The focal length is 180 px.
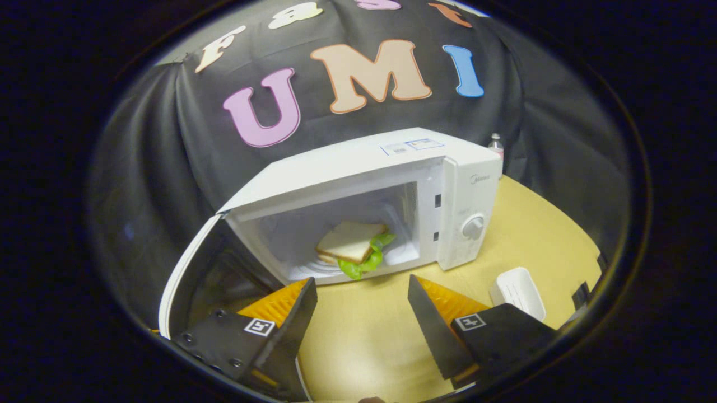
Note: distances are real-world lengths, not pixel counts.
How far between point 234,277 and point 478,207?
14.98 inches

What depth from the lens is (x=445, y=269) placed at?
0.985ft

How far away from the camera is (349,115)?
0.514 metres

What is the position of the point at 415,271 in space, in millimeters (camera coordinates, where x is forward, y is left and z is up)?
(333, -118, -152)

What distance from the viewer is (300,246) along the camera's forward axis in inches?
16.00

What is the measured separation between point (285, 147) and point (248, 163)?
17.3cm

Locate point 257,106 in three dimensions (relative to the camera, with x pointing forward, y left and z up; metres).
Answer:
(0.452, 0.346, 0.391)

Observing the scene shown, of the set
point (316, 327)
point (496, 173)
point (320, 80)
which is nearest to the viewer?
point (496, 173)

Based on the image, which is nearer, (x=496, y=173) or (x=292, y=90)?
(x=496, y=173)

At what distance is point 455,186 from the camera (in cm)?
19.9

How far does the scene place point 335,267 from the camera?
336 mm

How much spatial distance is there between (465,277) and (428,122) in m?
0.570

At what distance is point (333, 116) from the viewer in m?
0.512

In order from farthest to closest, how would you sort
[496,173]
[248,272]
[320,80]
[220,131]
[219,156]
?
[219,156], [220,131], [320,80], [248,272], [496,173]

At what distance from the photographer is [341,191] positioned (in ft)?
0.741

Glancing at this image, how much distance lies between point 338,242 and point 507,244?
38.6cm

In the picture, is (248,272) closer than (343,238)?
Yes

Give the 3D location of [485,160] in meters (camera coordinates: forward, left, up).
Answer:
(0.177, -0.161, 0.066)

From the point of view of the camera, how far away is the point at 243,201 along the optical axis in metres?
0.236

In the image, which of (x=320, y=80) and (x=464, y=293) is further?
(x=320, y=80)

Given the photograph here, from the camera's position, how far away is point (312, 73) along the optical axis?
407 mm

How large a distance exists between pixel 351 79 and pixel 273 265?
2.034 ft

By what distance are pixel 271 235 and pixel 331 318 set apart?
22.8 centimetres
